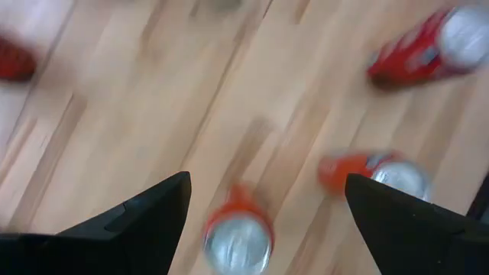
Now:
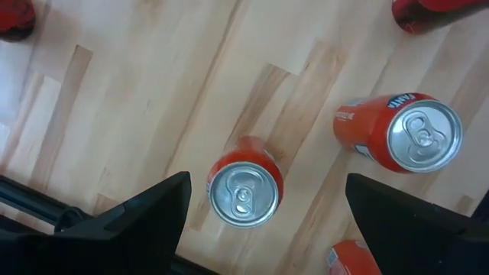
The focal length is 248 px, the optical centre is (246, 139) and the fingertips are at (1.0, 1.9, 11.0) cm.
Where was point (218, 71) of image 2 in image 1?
[212, 119]
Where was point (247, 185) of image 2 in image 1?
[241, 237]
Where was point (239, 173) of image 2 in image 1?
[233, 226]
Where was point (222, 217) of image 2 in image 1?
[217, 269]
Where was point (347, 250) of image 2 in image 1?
out of view
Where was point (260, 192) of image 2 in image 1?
[253, 243]
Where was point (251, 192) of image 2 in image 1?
[245, 244]
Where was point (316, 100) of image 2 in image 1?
[301, 151]
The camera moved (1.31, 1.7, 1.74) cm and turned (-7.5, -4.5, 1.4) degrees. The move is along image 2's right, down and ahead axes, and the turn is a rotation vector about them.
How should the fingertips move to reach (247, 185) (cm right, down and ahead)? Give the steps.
Same point in image 1: (241, 237)
Lens distortion: small
Corrected for the turn = (241, 237) rotated by (7.5, 4.5, -1.4) degrees = (262, 201)
Disparity in y = 201 - 185 = 16 px
Pixels from centre = 201 - 139 = 62 px
Depth = (focal length * move down - pixels from centre * move ahead) / disparity = (248 * 1.7 - 62 * 1.74) / 16 = (421.6 - 107.88) / 16 = 313.72 / 16 = 19.6 cm
Right of the camera = (x - centre x) * depth / focal length = (247 - 246) * 19.6 / 248 = 0.1 cm
Down from the camera = (y - centre y) * depth / focal length = (185 - 139) * 19.6 / 248 = 3.6 cm
From the fingertips = (right, down, depth) - fingertips = (0.1, 3.6, 19.6) - (1.0, 1.9, 11.0) = (-0.9, 1.7, 8.6) cm
If I closed now, would that point be between the fingertips? no
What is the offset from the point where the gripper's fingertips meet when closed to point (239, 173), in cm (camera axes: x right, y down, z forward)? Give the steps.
Same point in image 1: (233, 226)
Lens distortion: small
Corrected for the turn = (233, 226) rotated by (7.5, 4.5, -1.4) degrees = (254, 191)
Disparity in y = 191 - 173 = 18 px
Pixels from centre = 191 - 139 = 52 px
Depth = (focal length * move down - pixels from centre * move ahead) / disparity = (248 * 1.7 - 52 * 1.74) / 18 = (421.6 - 90.48) / 18 = 331.12 / 18 = 18.4 cm
Right of the camera = (x - centre x) * depth / focal length = (239 - 246) * 18.4 / 248 = -0.5 cm
Down from the camera = (y - centre y) * depth / focal length = (173 - 139) * 18.4 / 248 = 2.5 cm
From the fingertips = (right, down, depth) - fingertips = (-0.5, 2.5, 18.4) - (1.0, 1.9, 11.0) = (-1.5, 0.6, 7.4) cm
If I closed now, would that point be between the fingertips? no
